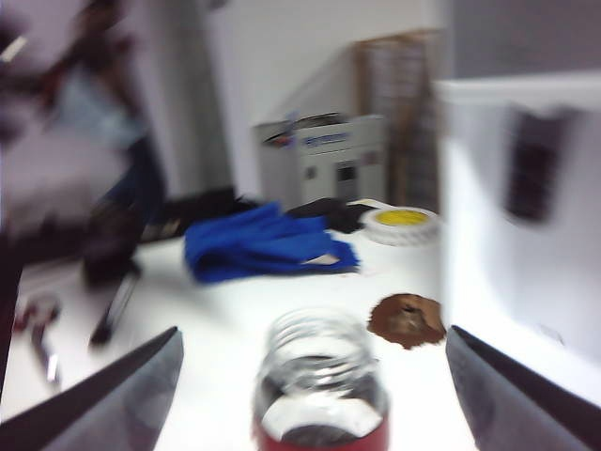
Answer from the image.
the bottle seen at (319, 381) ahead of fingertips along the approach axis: 5.3 cm
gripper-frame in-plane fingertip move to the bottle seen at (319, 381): Right by 1.3 cm, then down by 6.3 cm
